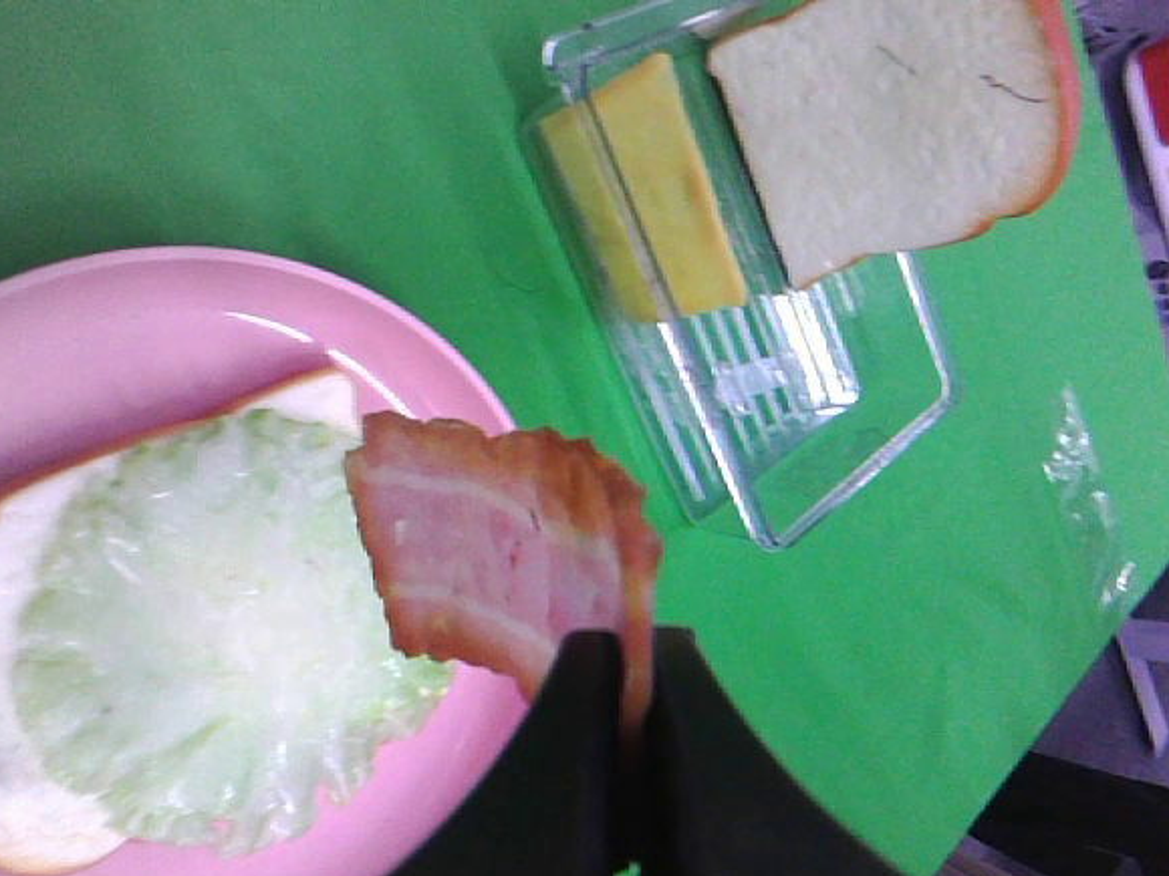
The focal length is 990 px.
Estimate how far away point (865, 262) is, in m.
0.45
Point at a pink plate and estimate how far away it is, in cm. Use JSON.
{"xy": [184, 303], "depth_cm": 28.0}
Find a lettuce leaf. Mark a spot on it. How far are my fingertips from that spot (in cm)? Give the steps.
Where the fingertips would meet: pixel (620, 700), depth: about 12.1 cm
Lettuce leaf: pixel (200, 603), depth: about 26.5 cm
Ahead = object depth - fingertip depth = 26.5 - 12.1 = 14.4 cm
Right of the fingertips: about -11.1 cm
Down from the fingertips: about 1.2 cm
Total distance = sqrt(ahead^2 + right^2 + down^2) = sqrt(14.4^2 + (-11.1)^2 + 1.2^2) = 18.2 cm
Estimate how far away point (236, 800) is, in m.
0.27
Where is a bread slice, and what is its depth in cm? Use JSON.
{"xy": [21, 587], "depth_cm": 24.4}
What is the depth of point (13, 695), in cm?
24.0
